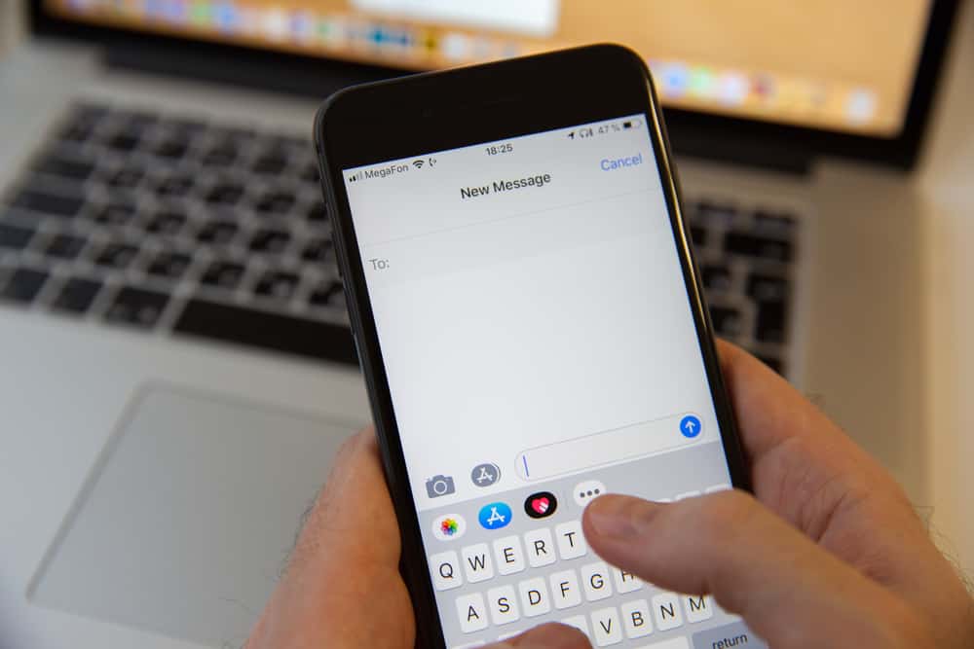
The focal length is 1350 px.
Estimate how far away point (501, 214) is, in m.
0.368
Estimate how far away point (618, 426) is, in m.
0.361
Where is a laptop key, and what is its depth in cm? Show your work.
Position in the image: (267, 330)
Edges: (181, 314), (355, 349)
Size in pixels = sqrt((355 - 181)^2 + (349 - 314)^2) = 177 px
True size ≈ 5.9 cm
Distance = focal length * true size / size in pixels = 1350 * 5.9 / 177 = 45.0 cm
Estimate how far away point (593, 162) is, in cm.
37.1
